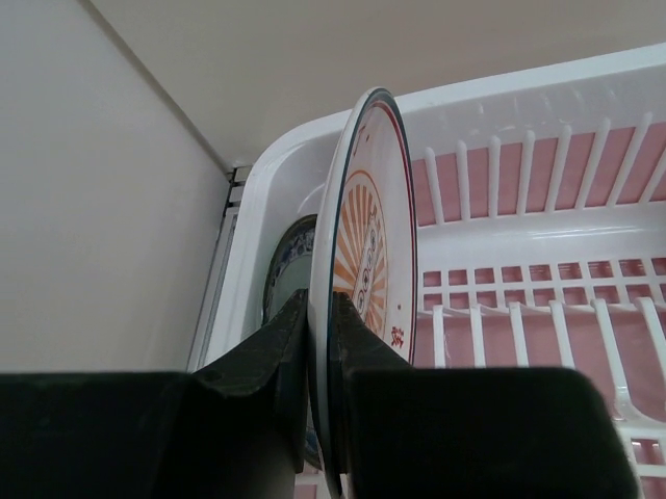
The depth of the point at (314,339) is 109 millimeters.
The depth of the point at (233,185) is 506 millimeters.
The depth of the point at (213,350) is 202 millimeters.
